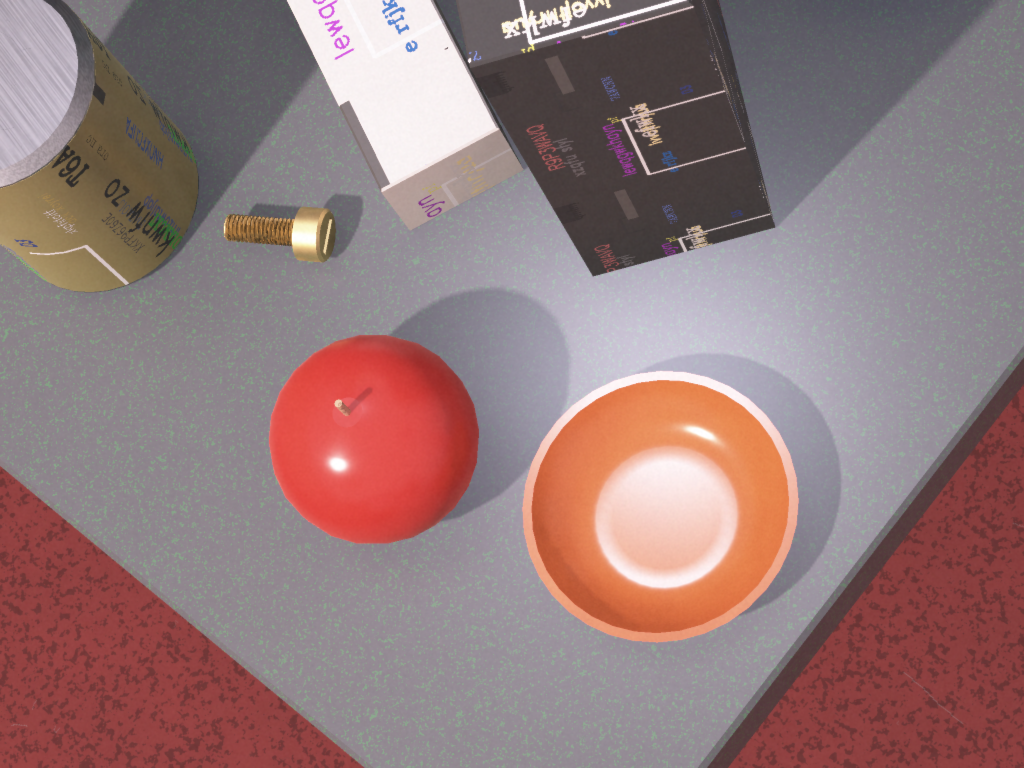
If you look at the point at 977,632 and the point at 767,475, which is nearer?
the point at 767,475

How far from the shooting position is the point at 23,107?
848 millimetres

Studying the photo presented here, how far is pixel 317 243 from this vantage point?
0.91 m

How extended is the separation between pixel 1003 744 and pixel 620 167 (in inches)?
27.99

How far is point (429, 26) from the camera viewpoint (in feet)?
2.96

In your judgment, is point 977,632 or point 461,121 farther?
point 977,632

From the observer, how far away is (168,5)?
3.199 ft

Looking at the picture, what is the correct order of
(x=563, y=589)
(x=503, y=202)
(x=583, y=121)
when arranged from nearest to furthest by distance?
1. (x=583, y=121)
2. (x=563, y=589)
3. (x=503, y=202)

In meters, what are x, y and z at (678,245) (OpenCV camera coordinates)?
(0.057, -0.047, 0.894)

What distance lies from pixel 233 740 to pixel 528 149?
0.81 metres

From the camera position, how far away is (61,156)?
0.85m

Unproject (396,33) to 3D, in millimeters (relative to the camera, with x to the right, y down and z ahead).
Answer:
(-40, -121, 906)

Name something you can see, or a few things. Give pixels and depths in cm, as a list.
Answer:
- bolt [295, 233]: 91.5 cm

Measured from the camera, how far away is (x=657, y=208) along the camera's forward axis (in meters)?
0.86

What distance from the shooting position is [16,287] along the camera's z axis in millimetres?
955

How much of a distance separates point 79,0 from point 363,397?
235 mm

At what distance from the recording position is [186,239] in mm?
945

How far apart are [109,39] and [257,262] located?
11.1cm
